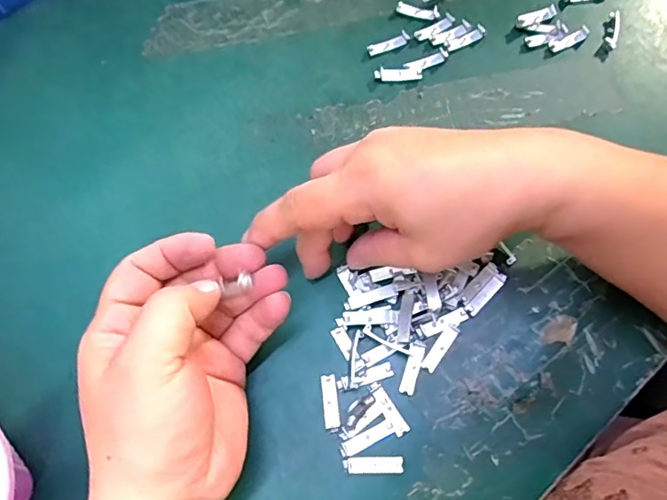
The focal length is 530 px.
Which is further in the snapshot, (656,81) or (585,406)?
(656,81)

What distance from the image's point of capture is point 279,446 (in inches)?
10.48

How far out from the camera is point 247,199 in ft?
1.046

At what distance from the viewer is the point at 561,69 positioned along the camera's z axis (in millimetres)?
336

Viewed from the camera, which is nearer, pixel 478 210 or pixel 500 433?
pixel 478 210

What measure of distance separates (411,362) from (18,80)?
309 millimetres

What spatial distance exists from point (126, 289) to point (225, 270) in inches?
1.71

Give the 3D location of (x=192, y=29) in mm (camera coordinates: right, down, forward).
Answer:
(-94, -147, 362)

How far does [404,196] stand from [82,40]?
0.275 metres

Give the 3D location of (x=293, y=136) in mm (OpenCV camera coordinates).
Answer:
(-25, -70, 331)

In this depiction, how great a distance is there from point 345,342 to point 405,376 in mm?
36

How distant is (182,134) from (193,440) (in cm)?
19.5

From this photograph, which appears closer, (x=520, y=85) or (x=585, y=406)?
(x=585, y=406)

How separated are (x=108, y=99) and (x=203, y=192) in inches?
3.80

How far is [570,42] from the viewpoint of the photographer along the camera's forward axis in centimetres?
34.0

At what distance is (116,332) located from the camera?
0.748ft

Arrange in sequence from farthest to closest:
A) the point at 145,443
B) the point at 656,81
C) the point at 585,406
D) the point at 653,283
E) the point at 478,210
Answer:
the point at 656,81 → the point at 585,406 → the point at 653,283 → the point at 478,210 → the point at 145,443

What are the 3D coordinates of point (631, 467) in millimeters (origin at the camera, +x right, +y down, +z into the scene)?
(113, 83, 195)

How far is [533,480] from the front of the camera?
0.841 ft

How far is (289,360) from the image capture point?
28.2 centimetres

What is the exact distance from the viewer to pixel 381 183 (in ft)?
0.718

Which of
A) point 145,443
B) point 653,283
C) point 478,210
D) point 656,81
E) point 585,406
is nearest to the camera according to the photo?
point 145,443

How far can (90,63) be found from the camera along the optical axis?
36.2 centimetres
